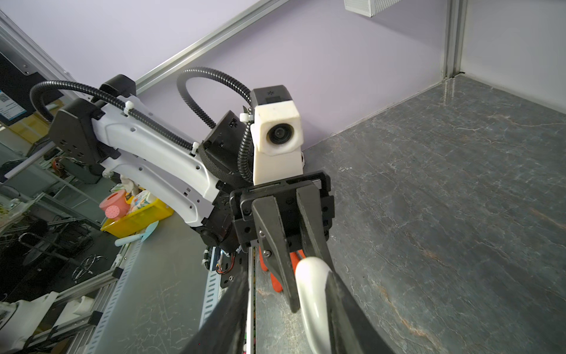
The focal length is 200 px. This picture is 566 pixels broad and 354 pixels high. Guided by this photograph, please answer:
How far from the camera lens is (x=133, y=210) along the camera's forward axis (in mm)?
754

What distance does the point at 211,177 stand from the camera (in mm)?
302

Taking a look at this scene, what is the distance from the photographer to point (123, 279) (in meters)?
0.67

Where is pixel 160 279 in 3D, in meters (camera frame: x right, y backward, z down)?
(-0.356, -0.594, 0.277)

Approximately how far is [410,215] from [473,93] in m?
0.40

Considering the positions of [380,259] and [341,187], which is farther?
[341,187]

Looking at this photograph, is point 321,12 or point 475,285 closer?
point 475,285

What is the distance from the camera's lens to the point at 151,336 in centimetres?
48.8

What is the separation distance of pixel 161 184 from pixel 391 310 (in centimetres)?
44.1

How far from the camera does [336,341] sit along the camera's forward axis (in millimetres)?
81

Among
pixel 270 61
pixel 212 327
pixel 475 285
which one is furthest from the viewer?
pixel 270 61

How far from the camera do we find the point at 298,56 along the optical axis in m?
0.56

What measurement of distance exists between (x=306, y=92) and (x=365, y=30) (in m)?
0.22

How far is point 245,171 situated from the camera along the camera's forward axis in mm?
211

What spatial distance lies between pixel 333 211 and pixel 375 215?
0.858 feet

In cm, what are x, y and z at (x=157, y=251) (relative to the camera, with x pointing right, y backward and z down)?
(-42.2, -68.6, 23.2)

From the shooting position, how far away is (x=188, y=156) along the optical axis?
30.4 centimetres

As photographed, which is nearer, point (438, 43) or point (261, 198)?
point (261, 198)

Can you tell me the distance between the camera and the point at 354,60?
0.58 metres

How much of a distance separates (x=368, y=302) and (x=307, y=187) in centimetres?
27.2

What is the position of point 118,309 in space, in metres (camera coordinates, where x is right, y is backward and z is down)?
(-0.471, -0.592, 0.354)

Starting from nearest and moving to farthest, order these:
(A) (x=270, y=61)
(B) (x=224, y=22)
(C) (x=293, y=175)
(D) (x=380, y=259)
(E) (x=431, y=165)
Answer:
(C) (x=293, y=175)
(D) (x=380, y=259)
(E) (x=431, y=165)
(B) (x=224, y=22)
(A) (x=270, y=61)

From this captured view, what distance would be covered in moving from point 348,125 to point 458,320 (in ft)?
1.83
